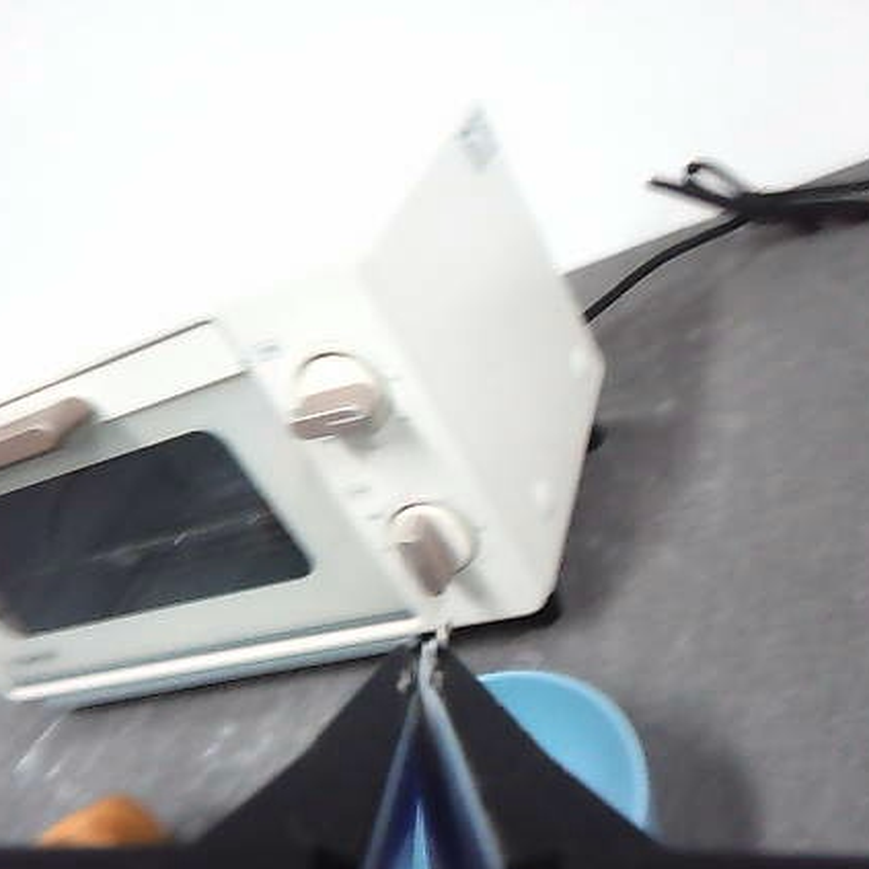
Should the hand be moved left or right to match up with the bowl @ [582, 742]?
right
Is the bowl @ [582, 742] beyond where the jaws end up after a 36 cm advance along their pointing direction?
no
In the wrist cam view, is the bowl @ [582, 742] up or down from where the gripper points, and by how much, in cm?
12.2 down
